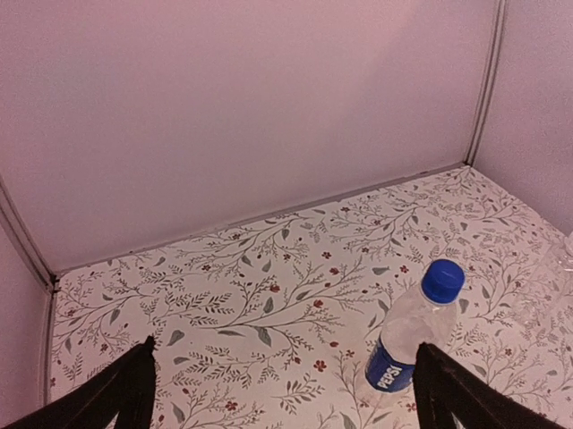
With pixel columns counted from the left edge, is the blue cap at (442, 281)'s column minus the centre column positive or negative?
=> positive
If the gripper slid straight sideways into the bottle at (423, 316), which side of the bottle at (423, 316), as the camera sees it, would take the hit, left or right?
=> left
